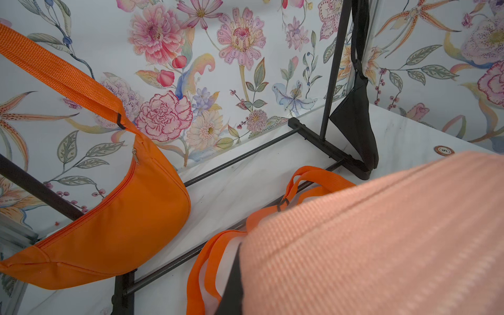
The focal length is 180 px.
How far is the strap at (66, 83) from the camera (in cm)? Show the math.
Physical size: about 3.8 cm
Opposite edges: (60, 93), (76, 68)
Size in pixels = sqrt((76 - 60)^2 + (93 - 68)^2) = 30 px
Depth = focal length * physical size / size in pixels = 180 * 3.8 / 30 = 22.8 cm
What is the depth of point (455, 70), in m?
0.503
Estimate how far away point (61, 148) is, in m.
0.420
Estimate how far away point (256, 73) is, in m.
0.567
